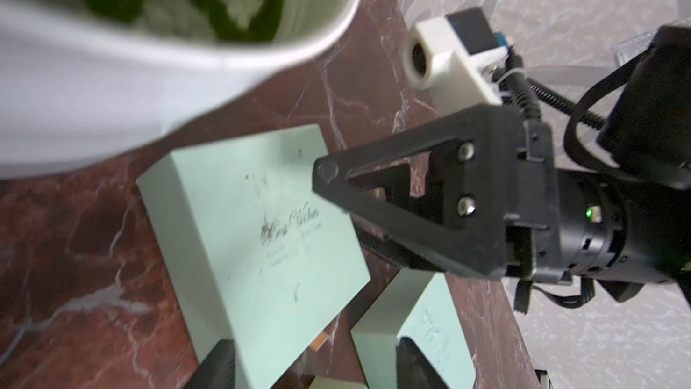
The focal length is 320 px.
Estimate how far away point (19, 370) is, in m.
0.098
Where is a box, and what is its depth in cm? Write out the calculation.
Location: (262, 256)
Endpoints: (223, 140), (297, 357)
Apparent size = √((297 - 223)² + (357 - 140)²) = 229 px
True size ≈ 9.2 cm
Depth = focal length × true size / apparent size = 320 × 9.2 / 229 = 12.9 cm
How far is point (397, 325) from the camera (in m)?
0.200
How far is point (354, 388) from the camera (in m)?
0.159
